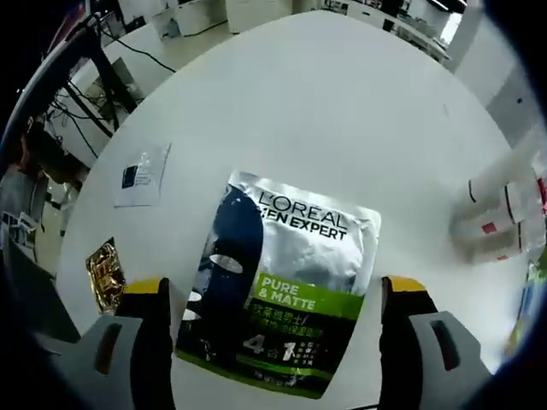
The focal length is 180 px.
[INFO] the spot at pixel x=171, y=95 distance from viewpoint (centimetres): 17
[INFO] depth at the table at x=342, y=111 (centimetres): 16
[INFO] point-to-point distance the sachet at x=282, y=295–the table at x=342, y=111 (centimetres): 17
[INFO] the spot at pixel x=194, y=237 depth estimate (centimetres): 12
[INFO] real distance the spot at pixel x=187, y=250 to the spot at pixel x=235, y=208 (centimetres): 5
